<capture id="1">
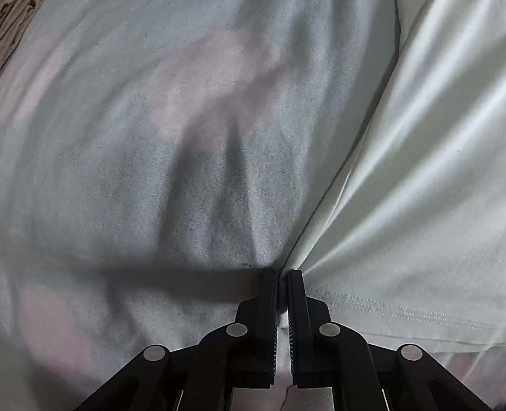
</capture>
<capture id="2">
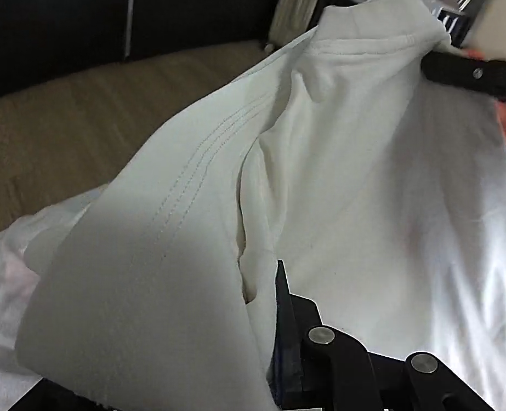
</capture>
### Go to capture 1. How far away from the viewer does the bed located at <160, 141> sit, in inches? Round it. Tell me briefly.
Somewhere near 5 inches.

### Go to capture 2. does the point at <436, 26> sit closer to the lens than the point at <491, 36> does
yes

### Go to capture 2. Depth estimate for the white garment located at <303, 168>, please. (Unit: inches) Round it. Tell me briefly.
Looks like 6 inches.

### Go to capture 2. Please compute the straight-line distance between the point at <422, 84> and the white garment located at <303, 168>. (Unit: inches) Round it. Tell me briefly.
Just about 3 inches.

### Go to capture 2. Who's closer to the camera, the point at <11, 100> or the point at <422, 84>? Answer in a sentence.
That would be the point at <422, 84>.

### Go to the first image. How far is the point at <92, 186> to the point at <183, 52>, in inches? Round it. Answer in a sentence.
I'd say 3 inches.

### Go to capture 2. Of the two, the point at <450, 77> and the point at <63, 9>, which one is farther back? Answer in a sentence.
I think the point at <63, 9>.

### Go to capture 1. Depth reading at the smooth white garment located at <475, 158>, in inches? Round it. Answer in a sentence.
The depth is 4 inches.

